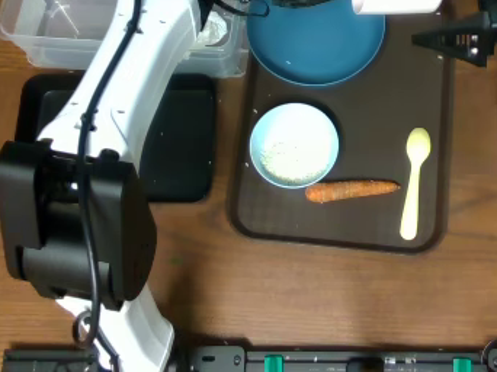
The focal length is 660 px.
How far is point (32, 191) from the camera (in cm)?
45.0
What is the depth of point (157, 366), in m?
0.666
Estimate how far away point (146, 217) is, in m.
0.499
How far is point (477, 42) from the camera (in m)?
0.652
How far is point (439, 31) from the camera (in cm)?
64.7
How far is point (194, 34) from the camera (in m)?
0.584
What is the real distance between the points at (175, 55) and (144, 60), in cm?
5.2
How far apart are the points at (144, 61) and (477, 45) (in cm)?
32.5
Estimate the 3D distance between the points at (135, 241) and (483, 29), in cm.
36.2
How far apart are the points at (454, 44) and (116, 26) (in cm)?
32.7
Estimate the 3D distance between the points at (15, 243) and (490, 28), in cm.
43.8
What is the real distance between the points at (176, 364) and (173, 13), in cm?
38.0
